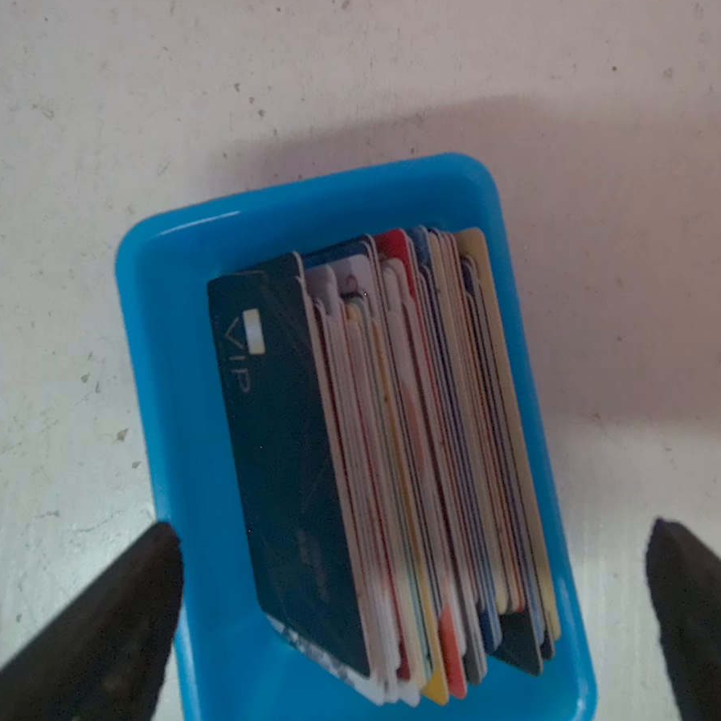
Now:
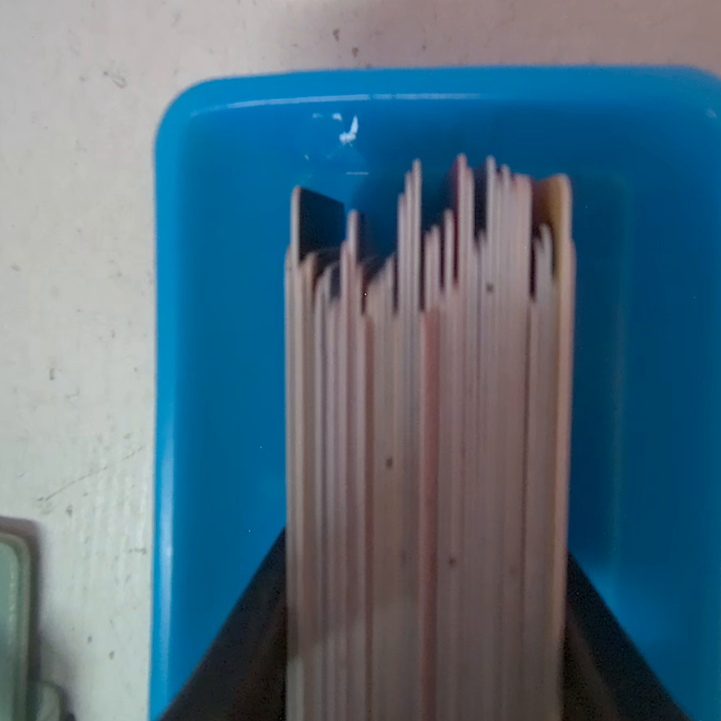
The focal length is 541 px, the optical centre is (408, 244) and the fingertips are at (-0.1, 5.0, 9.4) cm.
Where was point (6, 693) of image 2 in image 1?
out of view
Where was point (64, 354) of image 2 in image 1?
out of view
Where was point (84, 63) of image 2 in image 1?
[15, 97]
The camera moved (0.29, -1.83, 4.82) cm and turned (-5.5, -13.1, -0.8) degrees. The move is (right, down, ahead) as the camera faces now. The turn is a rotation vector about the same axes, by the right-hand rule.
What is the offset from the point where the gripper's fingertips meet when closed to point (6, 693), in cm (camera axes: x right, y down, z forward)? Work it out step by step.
Same point in image 1: out of view, so can't triangulate
Estimated depth ≈ 14.9 cm
Right of the camera ≈ -11.1 cm
Down from the camera ≈ 11.6 cm
From the fingertips = (right, down, depth) - fingertips = (-11.1, 11.6, 14.9) - (-0.1, 5.0, 9.4) = (-11.0, 6.6, 5.5) cm
If I closed now, would that point be between the fingertips? no
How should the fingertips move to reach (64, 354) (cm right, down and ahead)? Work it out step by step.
Same point in image 1: out of view, so can't triangulate
Estimated depth ≈ 15.0 cm
Right of the camera ≈ -9.5 cm
Down from the camera ≈ 2.9 cm
From the fingertips = (right, down, depth) - fingertips = (-9.5, 2.9, 15.0) - (-0.1, 5.0, 9.4) = (-9.4, -2.1, 5.6) cm
If I closed now, would that point be between the fingertips? no
